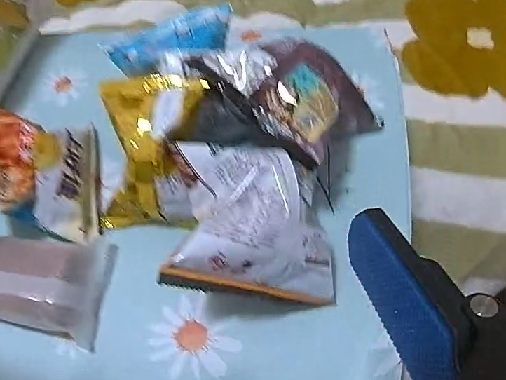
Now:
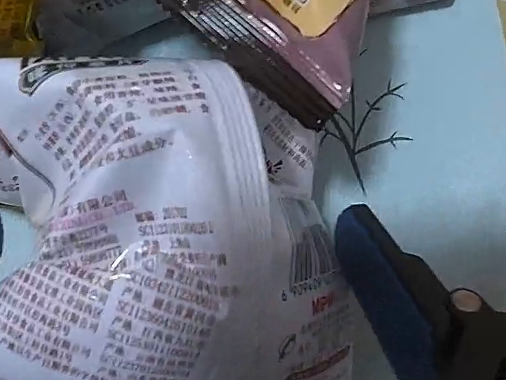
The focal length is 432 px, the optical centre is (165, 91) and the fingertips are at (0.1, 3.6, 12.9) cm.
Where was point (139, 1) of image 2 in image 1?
[233, 125]
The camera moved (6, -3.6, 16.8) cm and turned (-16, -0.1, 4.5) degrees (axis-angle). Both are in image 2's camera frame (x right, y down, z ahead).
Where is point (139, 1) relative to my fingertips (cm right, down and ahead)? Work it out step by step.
In image 1: (233, 125)
Lens distortion: small
Corrected for the turn = (233, 125) rotated by (16, 0.1, -4.5) degrees = (233, -2)
Shift in x = 233 − 139 = 94 px
Pixels from centre = 233 − 165 = 68 px
Depth = (focal length × move right − pixels from centre × move ahead) ÷ shift = (432 × 6 − 68 × 16.8) ÷ 94 = (2592 − 1142.4) ÷ 94 = 1449.6 ÷ 94 = 15.4 cm
Right of the camera = (x − centre x) × depth ÷ focal length = (139 − 165) × 15.4 ÷ 432 = -0.9 cm
Down from the camera = (y − centre y) × depth ÷ focal length = (1 − 91) × 15.4 ÷ 432 = -3.2 cm
From the fingertips = (right, down, depth) − fingertips = (-0.9, -3.2, 15.4) − (0.1, 3.6, 12.9) = (-1.0, -6.8, 2.5) cm
If I closed now, would that point be between the fingertips? no
